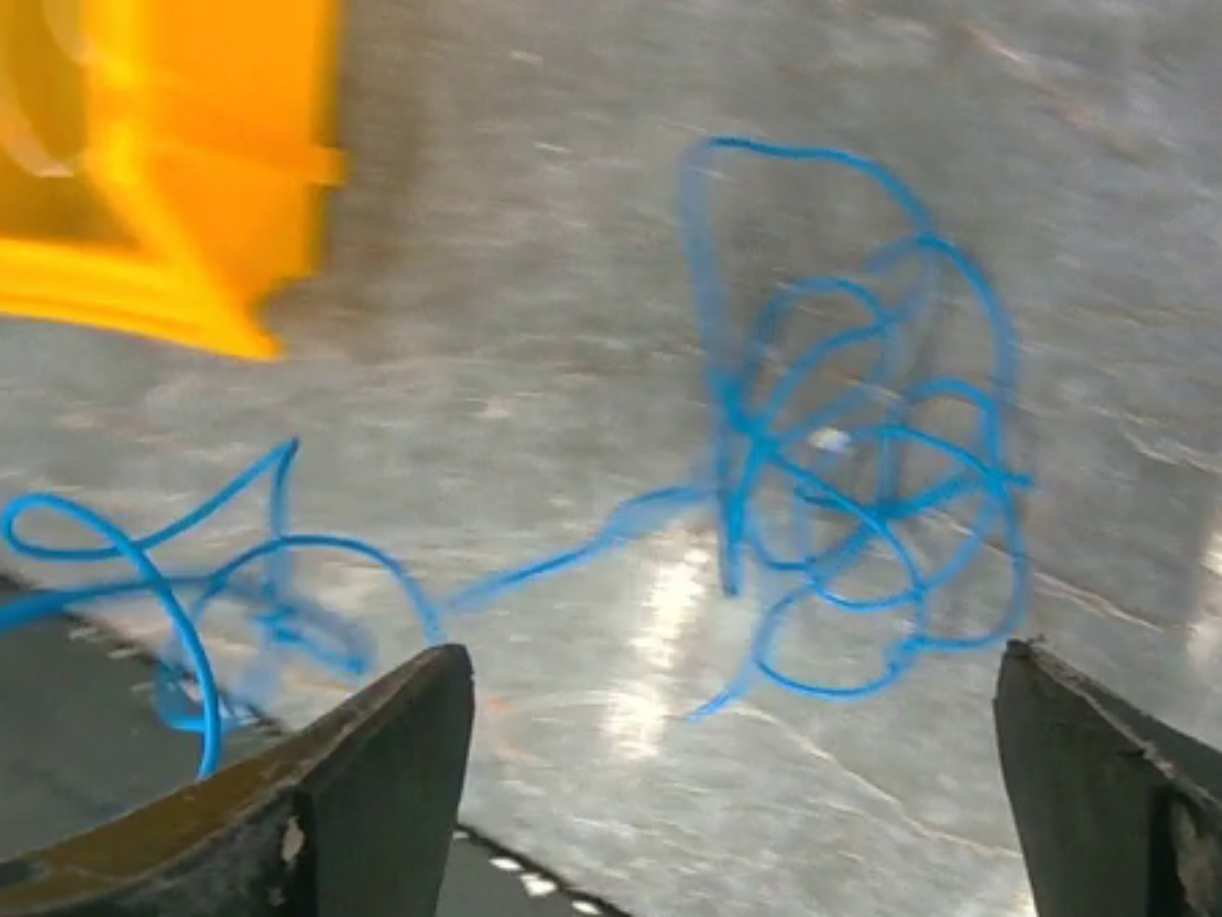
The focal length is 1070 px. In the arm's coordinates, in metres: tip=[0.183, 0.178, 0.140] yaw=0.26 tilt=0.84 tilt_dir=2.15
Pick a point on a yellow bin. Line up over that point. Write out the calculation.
Yellow bin: at (105, 55)
Where the gripper would land: (900, 565)
Error right in the image ~ -0.165 m
Error up in the image ~ 0.119 m
Image right, in the arm's axes = (cos(yaw), sin(yaw)) = (cos(0.26), sin(0.26)) = (0.966, 0.257)
Image up, in the arm's axes = (-sin(yaw), cos(yaw)) = (-0.257, 0.966)
Move = error right * image right + error up * image up = -0.165 * (0.966, 0.257) + 0.119 * (-0.257, 0.966) = (-0.190, 0.073) m
Target = tip + move = (0.183, 0.178) + (-0.190, 0.073) = (-0.007, 0.251) m
Length of the move = sqrt((-0.190)**2 + 0.073**2) = 0.204 m
Lined up before the move (within 0.02 m)? 0.204 >= 0.02, so no
